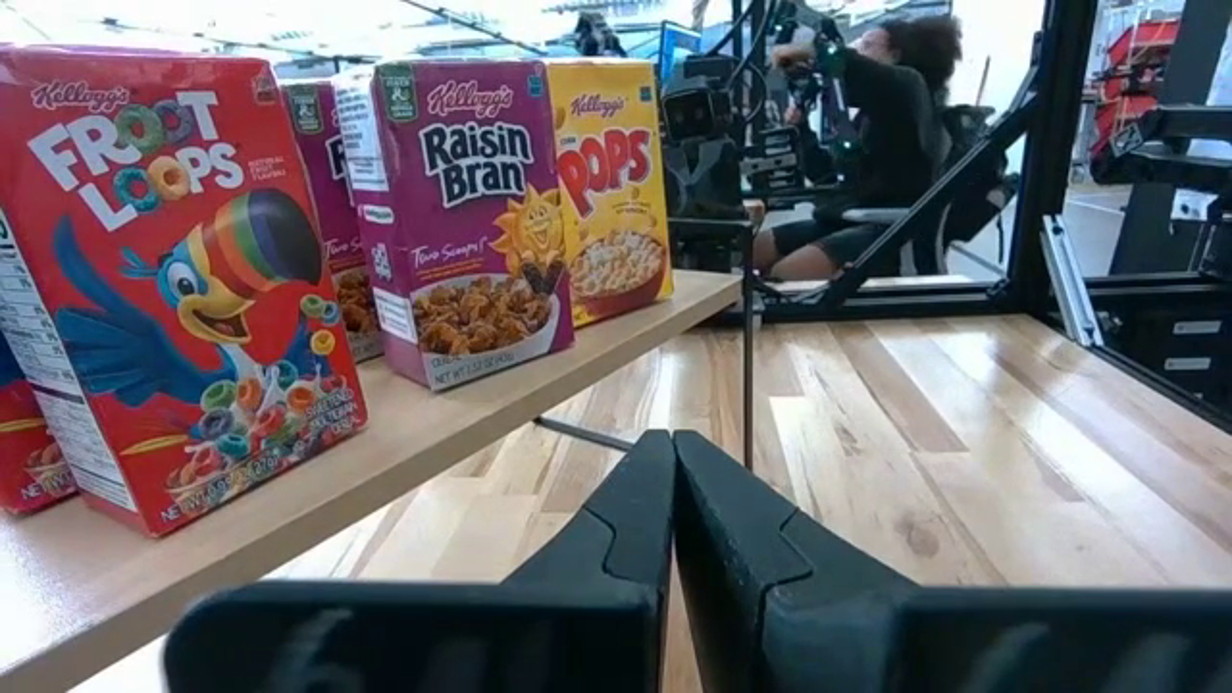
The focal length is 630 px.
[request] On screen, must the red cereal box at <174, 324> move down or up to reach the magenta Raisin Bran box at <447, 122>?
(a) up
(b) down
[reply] a
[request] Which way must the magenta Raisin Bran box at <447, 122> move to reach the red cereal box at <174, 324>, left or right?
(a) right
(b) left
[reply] b
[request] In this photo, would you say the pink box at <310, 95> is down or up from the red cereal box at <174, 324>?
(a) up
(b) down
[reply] a
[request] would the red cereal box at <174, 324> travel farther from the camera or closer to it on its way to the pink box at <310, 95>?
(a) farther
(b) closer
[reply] a
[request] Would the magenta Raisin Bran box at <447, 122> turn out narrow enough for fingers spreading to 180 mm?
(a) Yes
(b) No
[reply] a
